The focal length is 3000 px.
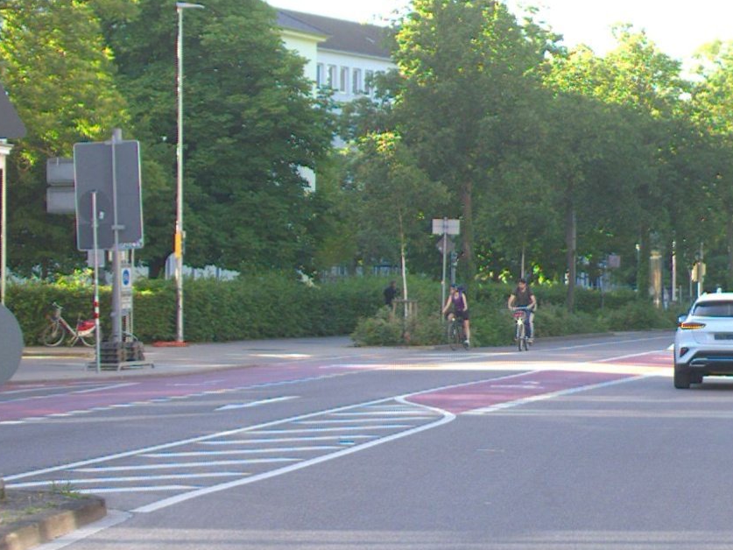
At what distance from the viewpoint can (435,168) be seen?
79386 millimetres

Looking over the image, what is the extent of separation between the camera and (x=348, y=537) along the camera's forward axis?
1779 centimetres

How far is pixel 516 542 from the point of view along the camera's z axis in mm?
17855

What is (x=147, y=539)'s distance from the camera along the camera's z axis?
17200 millimetres

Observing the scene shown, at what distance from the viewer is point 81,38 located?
7491 cm

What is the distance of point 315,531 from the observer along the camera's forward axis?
18265mm

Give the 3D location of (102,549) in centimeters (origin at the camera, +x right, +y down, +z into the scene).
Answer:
(-144, 149, 1645)

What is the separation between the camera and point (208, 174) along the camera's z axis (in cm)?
7673

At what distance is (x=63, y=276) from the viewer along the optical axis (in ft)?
252

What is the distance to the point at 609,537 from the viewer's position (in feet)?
60.3
